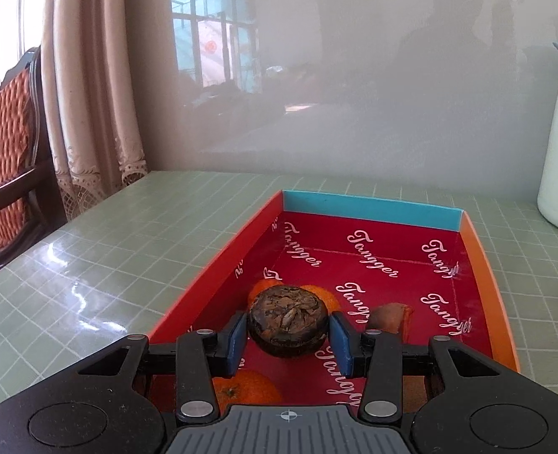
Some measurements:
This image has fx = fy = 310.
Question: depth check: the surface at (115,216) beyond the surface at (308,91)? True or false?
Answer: False

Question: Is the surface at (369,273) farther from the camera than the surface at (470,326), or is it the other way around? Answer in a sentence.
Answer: The surface at (369,273) is further.

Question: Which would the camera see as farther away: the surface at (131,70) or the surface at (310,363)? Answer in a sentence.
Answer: The surface at (131,70) is the farther one.

